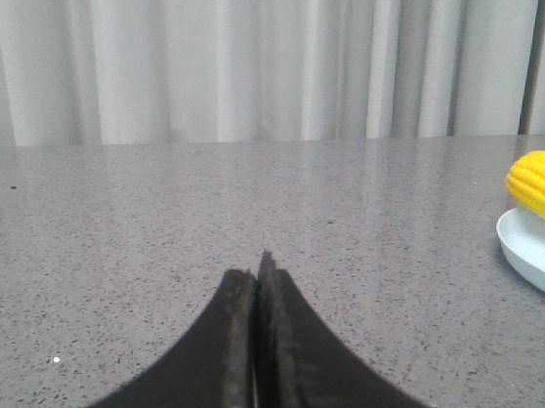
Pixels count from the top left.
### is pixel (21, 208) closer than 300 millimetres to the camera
No

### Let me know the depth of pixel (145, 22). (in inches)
Approx. 26.9 inches

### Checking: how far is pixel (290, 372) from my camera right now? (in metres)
Approx. 0.074 metres

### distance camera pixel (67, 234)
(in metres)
Approx. 0.415 metres

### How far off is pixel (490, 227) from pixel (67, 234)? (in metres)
Approx. 0.367 metres

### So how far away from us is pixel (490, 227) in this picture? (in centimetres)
Approx. 42.4 centimetres

